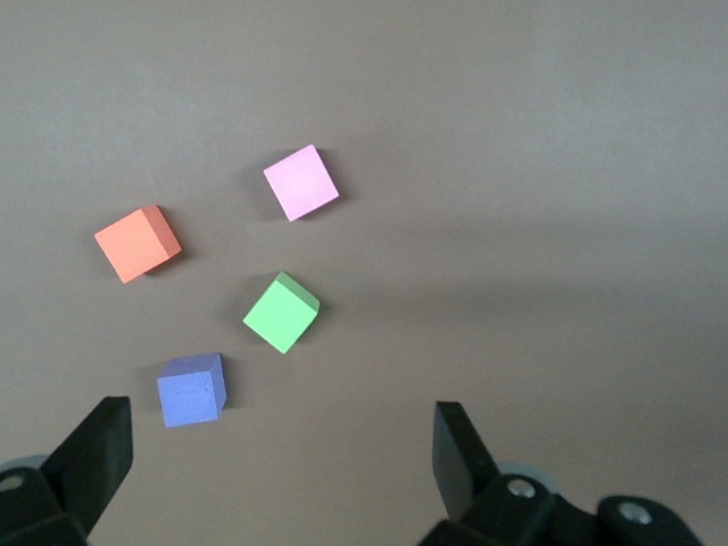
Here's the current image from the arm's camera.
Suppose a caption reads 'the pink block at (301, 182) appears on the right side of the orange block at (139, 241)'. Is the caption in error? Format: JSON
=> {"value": "no"}
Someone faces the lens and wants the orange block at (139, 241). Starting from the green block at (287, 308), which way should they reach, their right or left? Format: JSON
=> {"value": "right"}
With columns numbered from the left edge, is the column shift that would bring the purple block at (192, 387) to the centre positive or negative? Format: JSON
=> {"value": "positive"}
